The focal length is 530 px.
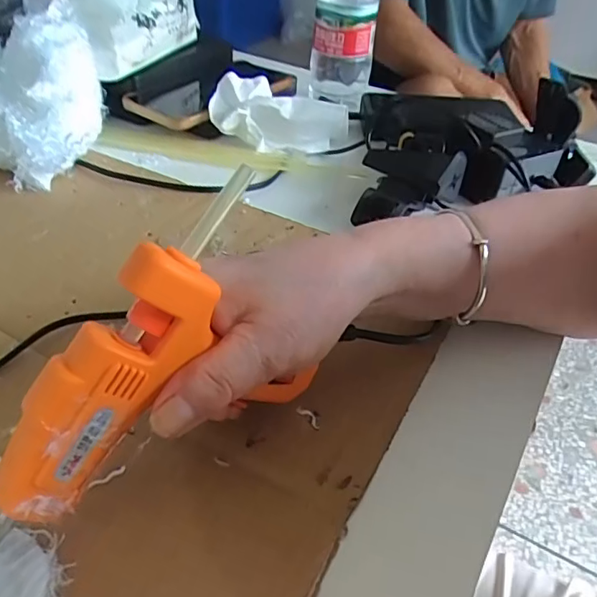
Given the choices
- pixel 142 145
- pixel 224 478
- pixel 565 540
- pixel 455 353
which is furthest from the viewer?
pixel 565 540

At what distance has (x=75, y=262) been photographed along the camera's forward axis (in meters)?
0.35

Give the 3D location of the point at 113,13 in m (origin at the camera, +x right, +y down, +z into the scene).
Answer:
(-0.165, -0.254, 0.472)

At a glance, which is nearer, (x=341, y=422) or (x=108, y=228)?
(x=341, y=422)

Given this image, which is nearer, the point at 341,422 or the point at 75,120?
the point at 341,422

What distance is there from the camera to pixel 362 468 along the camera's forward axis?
0.25m

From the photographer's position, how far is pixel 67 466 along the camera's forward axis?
0.19 meters

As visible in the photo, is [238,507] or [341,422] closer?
[238,507]

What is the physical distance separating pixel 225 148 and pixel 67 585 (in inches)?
15.17

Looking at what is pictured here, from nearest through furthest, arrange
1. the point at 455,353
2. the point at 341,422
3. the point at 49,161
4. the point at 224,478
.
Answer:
1. the point at 224,478
2. the point at 341,422
3. the point at 455,353
4. the point at 49,161

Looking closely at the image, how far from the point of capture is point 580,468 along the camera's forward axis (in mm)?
1148

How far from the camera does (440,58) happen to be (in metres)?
0.94

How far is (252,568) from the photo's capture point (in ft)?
0.69

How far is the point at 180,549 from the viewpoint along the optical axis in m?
0.21

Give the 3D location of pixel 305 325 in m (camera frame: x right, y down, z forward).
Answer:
(0.003, 0.011, 0.216)

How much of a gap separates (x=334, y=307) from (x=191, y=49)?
452 mm

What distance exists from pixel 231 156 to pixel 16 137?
0.17m

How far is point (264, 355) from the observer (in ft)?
0.68

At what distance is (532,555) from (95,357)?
107.8 centimetres

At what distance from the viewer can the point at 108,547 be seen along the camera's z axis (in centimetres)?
20.9

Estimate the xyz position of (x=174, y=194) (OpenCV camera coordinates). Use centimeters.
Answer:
(-9.7, -8.2, 41.6)

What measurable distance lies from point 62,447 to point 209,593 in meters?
0.08

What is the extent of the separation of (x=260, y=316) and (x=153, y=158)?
320 millimetres
